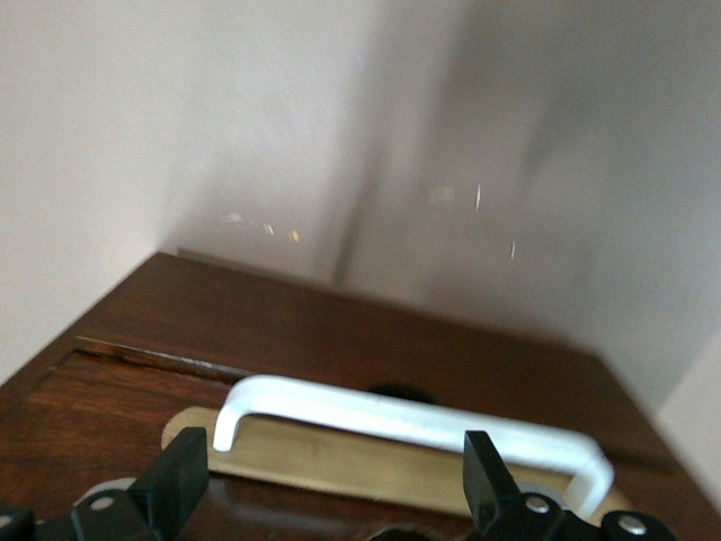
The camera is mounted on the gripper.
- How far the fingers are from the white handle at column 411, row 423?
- 29 mm
